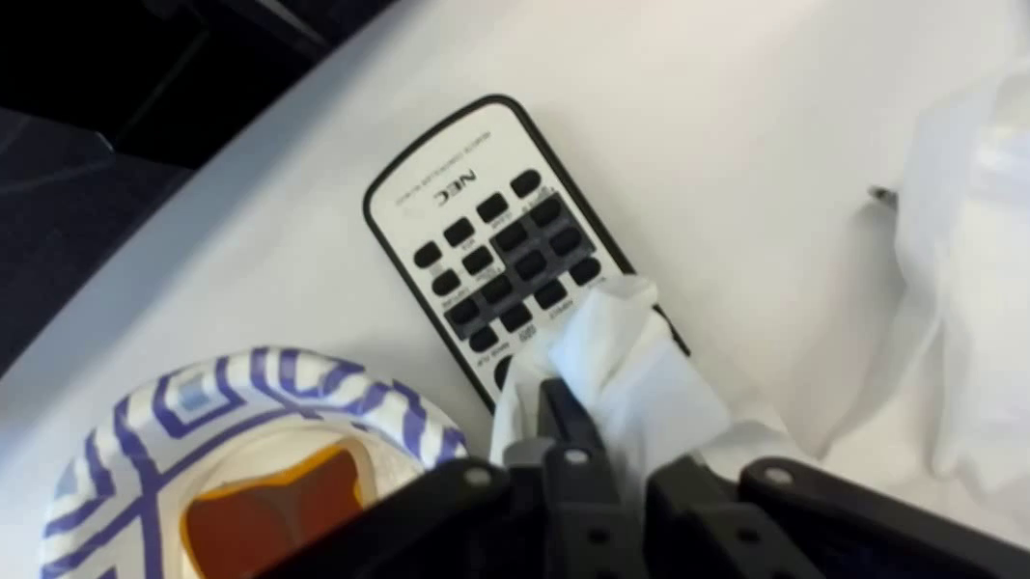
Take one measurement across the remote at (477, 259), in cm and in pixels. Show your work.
Physical size ≈ 5.2 cm
Opposite edges: (416, 301), (579, 190)
Size in the image = √((579 − 416)² + (301 − 190)²) = 197 px
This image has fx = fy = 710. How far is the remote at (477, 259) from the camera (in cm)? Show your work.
Distance from the camera = focal length × physical size / size in the image = 710 × 5.2 / 197 = 18.7 cm
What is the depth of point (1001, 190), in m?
0.137
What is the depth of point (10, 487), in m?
0.248
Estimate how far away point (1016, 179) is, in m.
0.134
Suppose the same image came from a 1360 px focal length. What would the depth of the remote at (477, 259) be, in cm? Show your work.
Distance from the camera = focal length × physical size / size in the image = 1360 × 5.2 / 197 = 35.9 cm
